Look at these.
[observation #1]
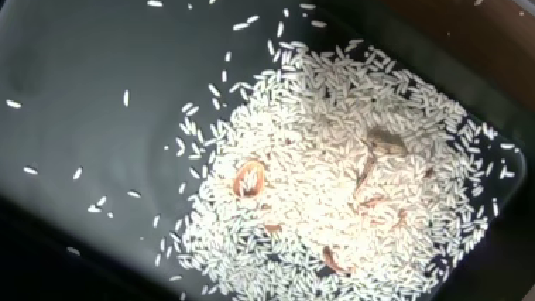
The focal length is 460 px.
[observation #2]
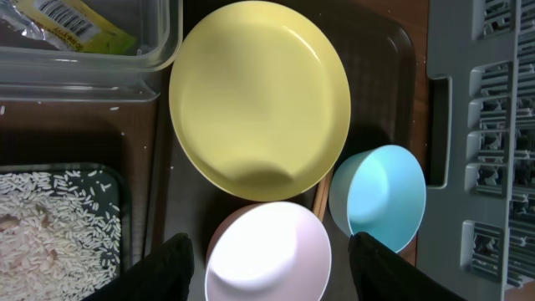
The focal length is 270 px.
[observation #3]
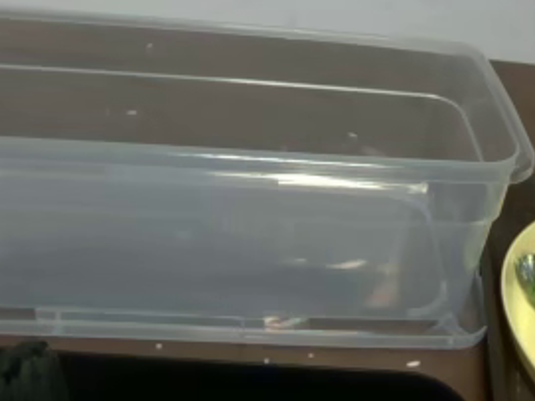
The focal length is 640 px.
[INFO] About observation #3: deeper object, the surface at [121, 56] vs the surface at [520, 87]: surface at [520, 87]
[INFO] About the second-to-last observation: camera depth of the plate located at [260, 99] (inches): 10.6
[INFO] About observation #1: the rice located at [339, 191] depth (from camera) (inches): 8.6
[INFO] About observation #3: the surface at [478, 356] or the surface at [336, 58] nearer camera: surface at [478, 356]
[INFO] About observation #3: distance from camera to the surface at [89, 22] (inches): 14.2
